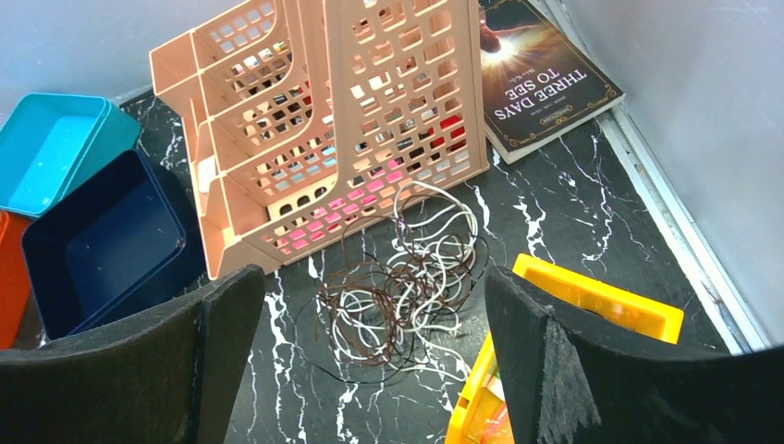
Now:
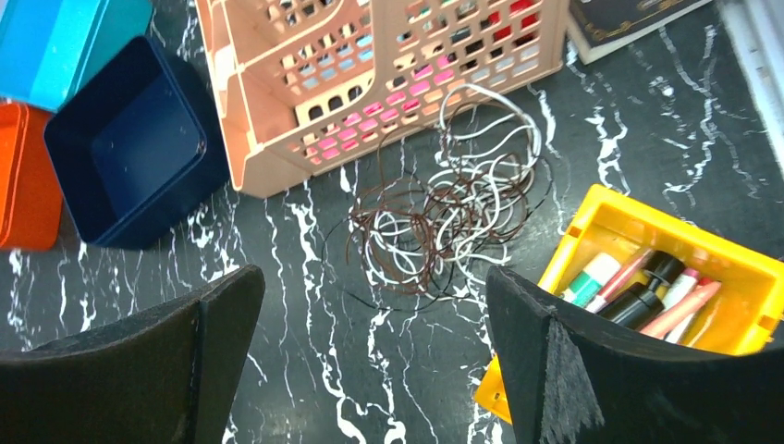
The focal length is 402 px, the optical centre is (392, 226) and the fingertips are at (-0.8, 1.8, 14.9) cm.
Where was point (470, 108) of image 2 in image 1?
[419, 201]
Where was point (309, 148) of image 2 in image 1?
[280, 239]
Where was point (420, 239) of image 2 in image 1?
[383, 315]
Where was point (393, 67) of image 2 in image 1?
[353, 169]
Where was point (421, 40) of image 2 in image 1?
[373, 148]
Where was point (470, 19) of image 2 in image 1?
[410, 132]
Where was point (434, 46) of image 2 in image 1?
[385, 153]
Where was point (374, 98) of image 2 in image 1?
[338, 194]
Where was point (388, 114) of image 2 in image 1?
[350, 208]
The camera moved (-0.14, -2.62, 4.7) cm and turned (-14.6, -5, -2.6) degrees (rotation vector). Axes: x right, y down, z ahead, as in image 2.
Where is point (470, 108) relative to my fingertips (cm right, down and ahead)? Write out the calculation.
Same point in image 1: (419, 201)
Lens distortion: small, but the parallax is too slight for a reliable depth
Estimated depth: about 37.1 cm
Right of the camera = (x - centre x) * depth / focal length = (470 - 392) * 37.1 / 402 = 7.2 cm
Down from the camera = (y - centre y) * depth / focal length = (108 - 226) * 37.1 / 402 = -10.9 cm
From the fingertips = (right, down, depth) - fingertips = (7.2, -10.9, 37.1) - (-0.8, 1.8, 14.9) = (8.0, -12.7, 22.2) cm
Would closing now pinch that exact spot? no
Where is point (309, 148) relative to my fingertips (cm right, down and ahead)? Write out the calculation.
Same point in image 1: (280, 239)
Lens distortion: small
With the camera's turn undone = (280, 239) rotated by (14.6, 5, 2.6) degrees = (317, 131)
Disparity in y = 131 - 148 = -17 px
Pixels from centre = 131 - 226 = -95 px
Depth = (focal length * move down - pixels from centre * move ahead) / disparity = (402 * (-2.62) - (-95) * 4.7) / (-17) = (-1053.24 - (-446.5)) / (-17) = -606.74 / (-17) = 35.7 cm
Right of the camera = (x - centre x) * depth / focal length = (309 - 392) * 35.7 / 402 = -7.4 cm
Down from the camera = (y - centre y) * depth / focal length = (148 - 226) * 35.7 / 402 = -6.9 cm
From the fingertips = (right, down, depth) - fingertips = (-7.4, -6.9, 35.7) - (-0.8, 1.8, 14.9) = (-6.6, -8.7, 20.8) cm
Would closing now pinch that exact spot? no
